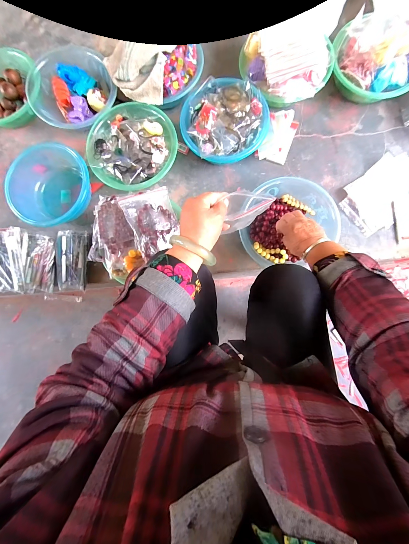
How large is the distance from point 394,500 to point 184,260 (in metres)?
0.264

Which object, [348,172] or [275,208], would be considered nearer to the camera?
[275,208]

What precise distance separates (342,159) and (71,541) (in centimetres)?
83.1

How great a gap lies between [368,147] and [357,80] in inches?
6.62

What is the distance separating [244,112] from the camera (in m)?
0.553

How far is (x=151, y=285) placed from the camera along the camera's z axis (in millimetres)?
281

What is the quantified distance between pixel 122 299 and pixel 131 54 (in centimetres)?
64.1

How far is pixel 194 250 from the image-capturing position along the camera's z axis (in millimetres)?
301

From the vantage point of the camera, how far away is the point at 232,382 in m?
0.236

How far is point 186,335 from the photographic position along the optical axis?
1.250 feet

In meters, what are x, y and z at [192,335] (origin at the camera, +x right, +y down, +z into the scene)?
(-0.021, 0.112, 0.386)

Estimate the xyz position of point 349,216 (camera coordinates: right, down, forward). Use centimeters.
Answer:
(39.7, -15.2, 60.1)

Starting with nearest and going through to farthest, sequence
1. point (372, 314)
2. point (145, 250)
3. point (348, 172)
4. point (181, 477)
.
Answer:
point (181, 477), point (372, 314), point (145, 250), point (348, 172)

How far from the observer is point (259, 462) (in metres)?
0.149

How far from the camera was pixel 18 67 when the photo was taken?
633 mm

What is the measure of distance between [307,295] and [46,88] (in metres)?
0.880

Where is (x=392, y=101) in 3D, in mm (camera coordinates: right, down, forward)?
(539, -490, 631)

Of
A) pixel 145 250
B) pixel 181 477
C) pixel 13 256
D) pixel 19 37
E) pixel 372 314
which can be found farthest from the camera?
pixel 19 37

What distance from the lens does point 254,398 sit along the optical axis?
8.35 inches

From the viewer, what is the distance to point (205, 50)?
652 mm

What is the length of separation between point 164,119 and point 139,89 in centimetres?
9.0

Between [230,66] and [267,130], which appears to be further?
[230,66]

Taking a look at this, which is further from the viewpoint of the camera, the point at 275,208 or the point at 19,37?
the point at 19,37
